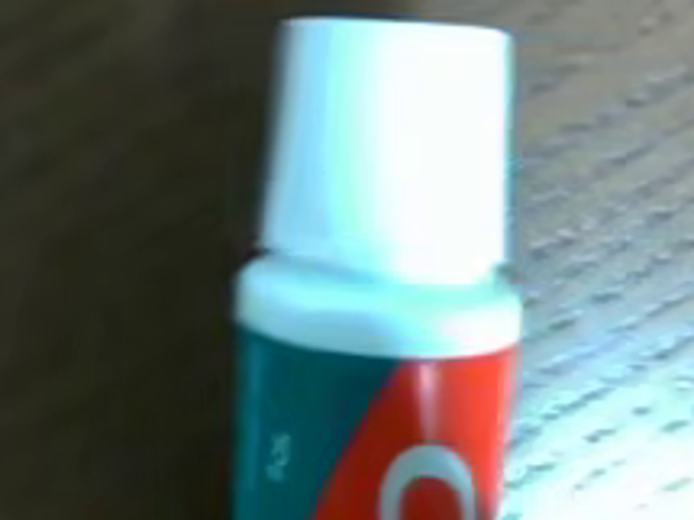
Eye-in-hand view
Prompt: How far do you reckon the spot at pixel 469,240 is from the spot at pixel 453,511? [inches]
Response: around 0.8 inches

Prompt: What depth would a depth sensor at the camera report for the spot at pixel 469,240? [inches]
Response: around 3.1 inches

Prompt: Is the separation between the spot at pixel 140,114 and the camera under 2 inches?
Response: nope

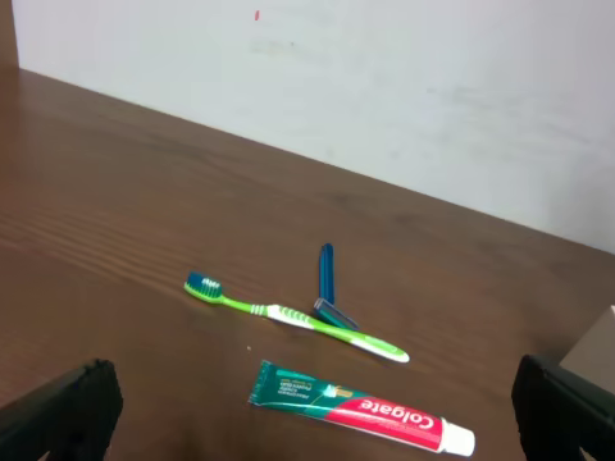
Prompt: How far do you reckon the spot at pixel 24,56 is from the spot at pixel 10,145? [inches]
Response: around 10.5 inches

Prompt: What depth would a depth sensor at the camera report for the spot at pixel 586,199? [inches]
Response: around 22.7 inches

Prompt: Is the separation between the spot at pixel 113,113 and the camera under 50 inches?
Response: yep

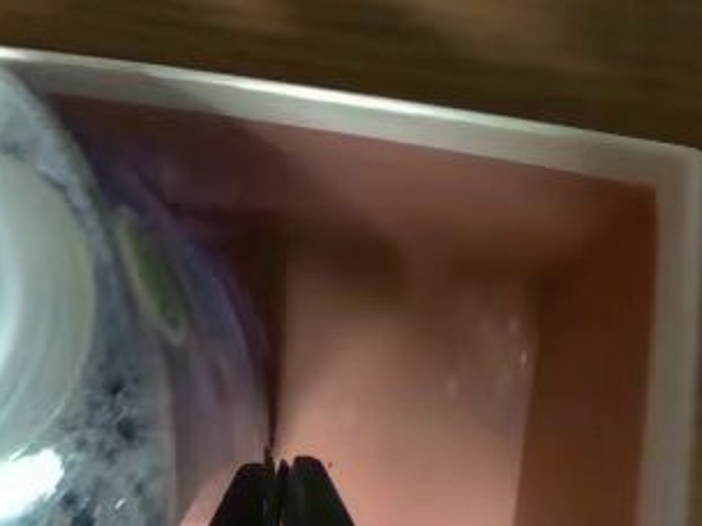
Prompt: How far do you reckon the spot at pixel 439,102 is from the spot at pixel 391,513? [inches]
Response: around 4.3 inches

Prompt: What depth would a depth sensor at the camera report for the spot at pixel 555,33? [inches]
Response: around 8.3 inches

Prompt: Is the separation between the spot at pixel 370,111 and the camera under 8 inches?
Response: yep

